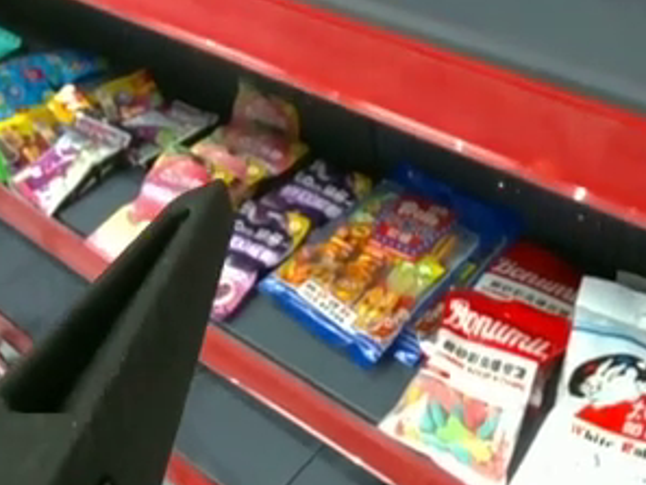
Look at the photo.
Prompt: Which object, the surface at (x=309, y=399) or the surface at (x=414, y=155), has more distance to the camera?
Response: The surface at (x=414, y=155), it's more distant.

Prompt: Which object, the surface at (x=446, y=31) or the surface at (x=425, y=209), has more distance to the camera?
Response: The surface at (x=425, y=209), it's more distant.

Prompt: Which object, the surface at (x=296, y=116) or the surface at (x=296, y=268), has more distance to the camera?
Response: The surface at (x=296, y=116), it's more distant.

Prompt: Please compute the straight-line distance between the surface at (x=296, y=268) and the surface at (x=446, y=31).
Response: Roughly 0.475 meters.

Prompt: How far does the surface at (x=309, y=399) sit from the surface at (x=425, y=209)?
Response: About 0.248 meters.

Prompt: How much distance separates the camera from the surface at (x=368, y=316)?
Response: About 0.715 meters from the camera.

